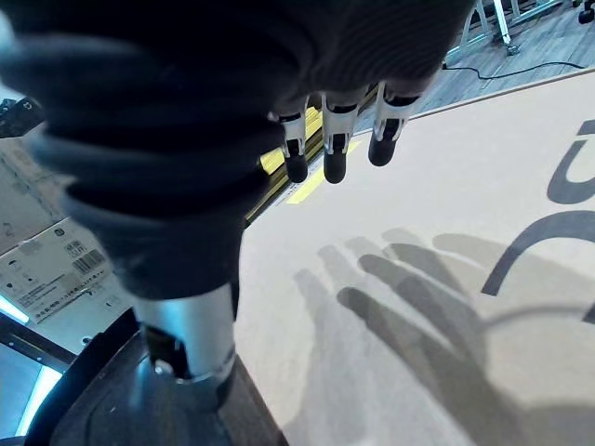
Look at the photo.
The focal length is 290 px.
The camera is separated from the surface at (522, 268) by 11.3 cm.
The camera is separated from the surface at (154, 295) by 6.1 cm.
The camera is separated from the surface at (259, 150) by 6.2 cm.
The camera is separated from the surface at (455, 261) by 13.2 cm.
